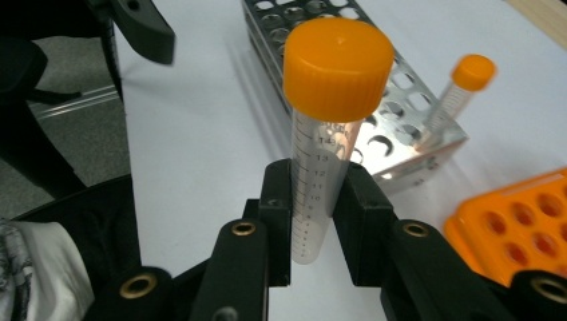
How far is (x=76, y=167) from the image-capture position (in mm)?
1068

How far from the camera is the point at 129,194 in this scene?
43.6 centimetres

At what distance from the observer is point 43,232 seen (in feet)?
1.17

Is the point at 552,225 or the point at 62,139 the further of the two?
the point at 62,139

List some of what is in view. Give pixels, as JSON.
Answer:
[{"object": "clear tube", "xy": [320, 167]}]

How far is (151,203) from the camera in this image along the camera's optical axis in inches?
10.85

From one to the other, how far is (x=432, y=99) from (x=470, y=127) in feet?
0.35

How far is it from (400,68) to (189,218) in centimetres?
22.6

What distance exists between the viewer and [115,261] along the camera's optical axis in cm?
36.0

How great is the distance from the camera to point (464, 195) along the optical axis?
261 mm

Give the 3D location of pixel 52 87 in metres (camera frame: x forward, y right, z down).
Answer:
(1.265, -1.011, -0.319)

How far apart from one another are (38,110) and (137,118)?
4.076 feet

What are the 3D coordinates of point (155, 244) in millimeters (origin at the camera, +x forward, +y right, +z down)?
(258, -113, 75)

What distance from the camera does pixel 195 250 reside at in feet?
0.83

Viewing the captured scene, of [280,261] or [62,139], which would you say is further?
[62,139]

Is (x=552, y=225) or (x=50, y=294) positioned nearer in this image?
(x=552, y=225)

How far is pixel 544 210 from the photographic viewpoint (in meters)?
0.21

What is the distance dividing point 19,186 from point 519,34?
1.46m
